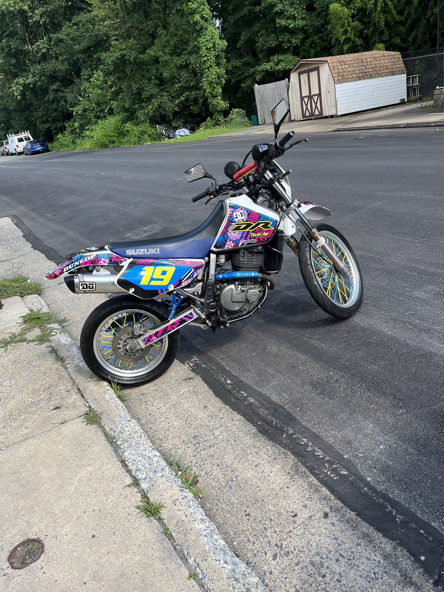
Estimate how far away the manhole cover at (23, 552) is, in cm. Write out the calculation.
Edges: (8, 563), (43, 542)
True size ≈ 19.8 cm
Apparent size = √((43 - 8)² + (563 - 542)²) = 41 px
Focal length ≈ 510 px
Distance from the camera = focal length × true size / apparent size = 510 × 19.8 / 41 = 246.3 cm
